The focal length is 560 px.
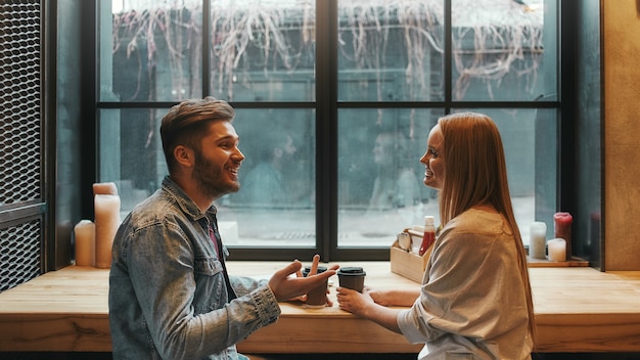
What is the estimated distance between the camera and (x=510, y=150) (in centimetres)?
283

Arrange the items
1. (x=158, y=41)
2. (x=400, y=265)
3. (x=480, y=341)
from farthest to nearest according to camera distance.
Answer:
(x=158, y=41)
(x=400, y=265)
(x=480, y=341)

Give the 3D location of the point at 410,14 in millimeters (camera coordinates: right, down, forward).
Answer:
(446, -814, 2766)

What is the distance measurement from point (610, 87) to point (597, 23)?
294 millimetres

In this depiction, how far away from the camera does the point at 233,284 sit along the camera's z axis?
5.86ft

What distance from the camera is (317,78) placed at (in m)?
2.73

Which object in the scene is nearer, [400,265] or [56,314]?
[56,314]

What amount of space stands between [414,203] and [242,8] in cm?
128

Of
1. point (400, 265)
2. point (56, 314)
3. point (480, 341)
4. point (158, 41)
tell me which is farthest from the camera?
point (158, 41)

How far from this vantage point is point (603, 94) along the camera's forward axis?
2426mm

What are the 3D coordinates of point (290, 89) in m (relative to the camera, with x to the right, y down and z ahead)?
(-0.14, -0.44, 2.76)

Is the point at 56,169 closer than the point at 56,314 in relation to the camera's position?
No

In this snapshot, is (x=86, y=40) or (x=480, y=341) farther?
(x=86, y=40)

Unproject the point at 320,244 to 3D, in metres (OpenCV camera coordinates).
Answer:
(0.00, 0.32, 2.74)

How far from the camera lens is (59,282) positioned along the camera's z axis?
7.45ft

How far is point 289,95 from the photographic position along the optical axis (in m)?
2.76

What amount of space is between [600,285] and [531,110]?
3.18 feet

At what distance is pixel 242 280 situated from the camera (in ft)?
5.96

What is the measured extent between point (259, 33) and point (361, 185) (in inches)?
35.7

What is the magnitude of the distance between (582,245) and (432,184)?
1395 millimetres

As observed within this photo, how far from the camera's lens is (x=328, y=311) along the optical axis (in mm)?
1849

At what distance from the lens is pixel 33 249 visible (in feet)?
7.80

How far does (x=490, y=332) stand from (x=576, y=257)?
1.56 metres
